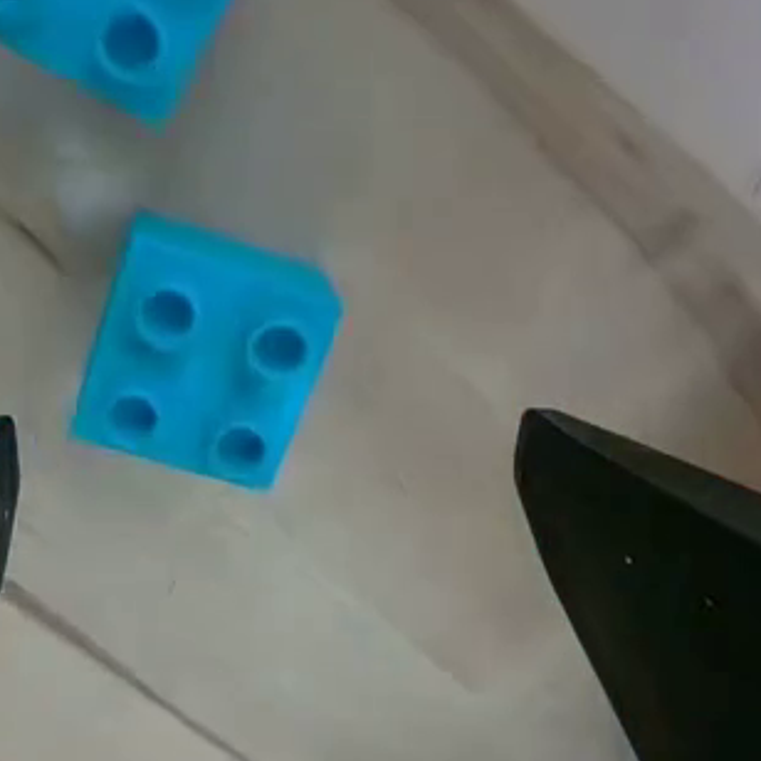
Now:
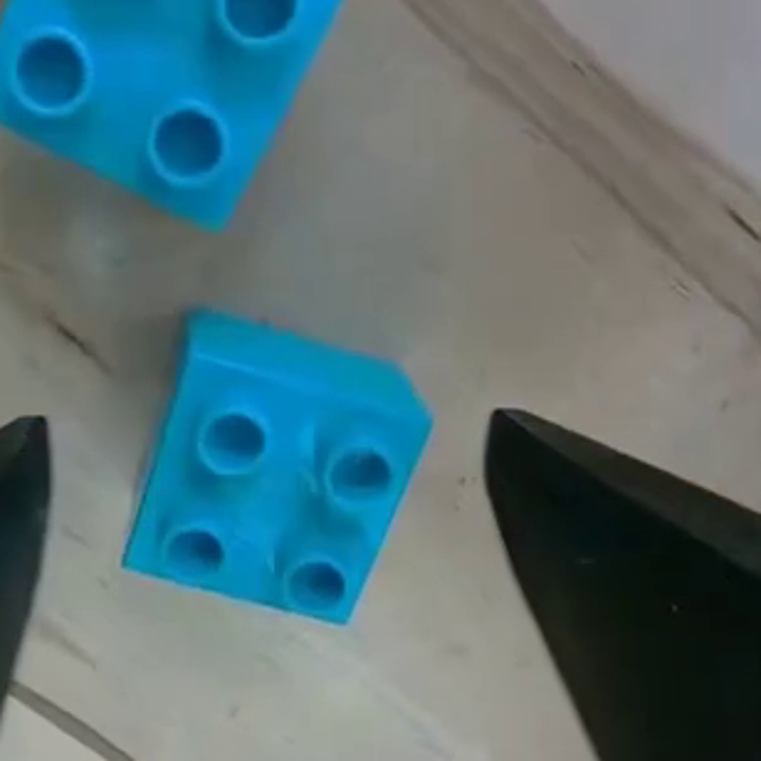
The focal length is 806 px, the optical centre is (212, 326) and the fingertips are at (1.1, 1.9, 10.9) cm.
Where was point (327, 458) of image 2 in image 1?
[250, 332]
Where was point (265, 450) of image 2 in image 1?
[195, 325]
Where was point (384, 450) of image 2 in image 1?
[301, 328]
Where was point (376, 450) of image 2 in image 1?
[294, 327]
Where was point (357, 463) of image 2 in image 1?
[276, 337]
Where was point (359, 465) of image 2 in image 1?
[279, 340]
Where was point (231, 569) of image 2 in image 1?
[162, 435]
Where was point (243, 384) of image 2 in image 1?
[178, 267]
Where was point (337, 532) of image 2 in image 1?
[259, 401]
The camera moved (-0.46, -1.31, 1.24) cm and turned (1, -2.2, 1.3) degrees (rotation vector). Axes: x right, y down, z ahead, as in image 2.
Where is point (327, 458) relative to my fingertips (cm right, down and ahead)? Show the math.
In image 1: (250, 332)
Lens distortion: small
Without the rotation = (250, 332) rotated by (-1, 2.2, -1.3) degrees = (281, 345)
Disparity in y = 345 − 458 = -113 px
Pixels from centre = 345 − 326 = 19 px
Depth = (focal length × move down − pixels from centre × move ahead) / disparity = (806 × (-1.31) − 19 × 1.24) / (-113) = (-1055.86 − 23.56) / (-113) = -1079.42 / (-113) = 9.6 cm
Right of the camera = (x − centre x) × depth / focal length = (327 − 212) × 9.6 / 806 = 1.4 cm
Down from the camera = (y − centre y) × depth / focal length = (458 − 326) × 9.6 / 806 = 1.6 cm
From the fingertips = (right, down, depth) − fingertips = (1.4, 1.6, 9.6) − (1.1, 1.9, 10.9) = (0.3, -0.3, -1.3) cm
Between the fingers? yes
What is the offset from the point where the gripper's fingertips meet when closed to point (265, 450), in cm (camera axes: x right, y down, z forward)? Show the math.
In image 1: (195, 325)
Lens distortion: small
Without the rotation = (195, 325) rotated by (-1, 2.2, -1.3) degrees = (226, 339)
Disparity in y = 339 − 450 = -111 px
Pixels from centre = 339 − 326 = 13 px
Depth = (focal length × move down − pixels from centre × move ahead) / disparity = (806 × (-1.31) − 13 × 1.24) / (-111) = (-1055.86 − 16.12) / (-111) = -1071.98 / (-111) = 9.7 cm
Right of the camera = (x − centre x) × depth / focal length = (265 − 212) × 9.7 / 806 = 0.6 cm
Down from the camera = (y − centre y) × depth / focal length = (450 − 326) × 9.7 / 806 = 1.5 cm
From the fingertips = (right, down, depth) − fingertips = (0.6, 1.5, 9.7) − (1.1, 1.9, 10.9) = (-0.5, -0.4, -1.2) cm
Between the fingers? yes
